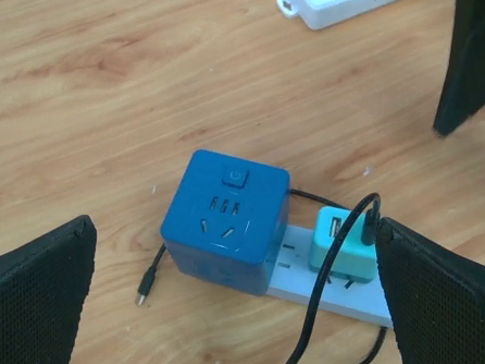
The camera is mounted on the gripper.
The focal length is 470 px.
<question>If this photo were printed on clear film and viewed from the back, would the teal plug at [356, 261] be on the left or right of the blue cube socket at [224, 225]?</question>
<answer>left</answer>
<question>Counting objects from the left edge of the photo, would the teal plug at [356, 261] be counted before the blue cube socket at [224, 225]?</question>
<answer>no</answer>
